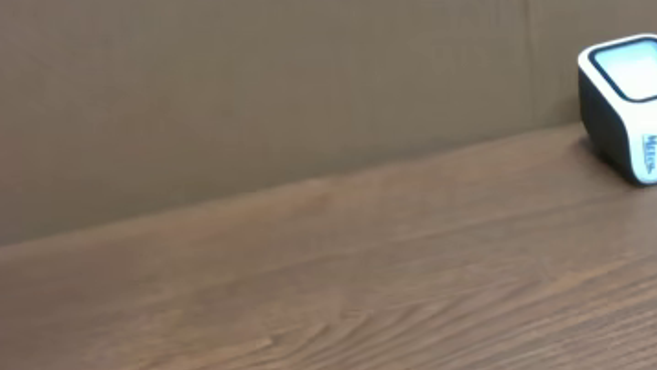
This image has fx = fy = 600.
From where the camera is, is point (467, 317) the more distant one compared to point (284, 83)? Return a boolean. -> false
Would point (114, 184) be farther from the viewpoint than point (344, 341)? Return a boolean. -> true
How far does point (150, 323) lie from the point of view of this shot? Roughly is fine. -> Approximately 472 mm.
what's the real distance point (467, 317) to point (114, 184)
Roughly is fine. -> About 441 mm apart.
How far is point (484, 323) from me, looking through this camera? Roughly is fine. -> About 361 mm.
What depth does the camera see point (112, 273) at? Roughly is fine. -> It's roughly 565 mm from the lens.
Any idea how far point (484, 323) is from point (150, 323)? Roughly is fine. -> Around 255 mm, point to point.
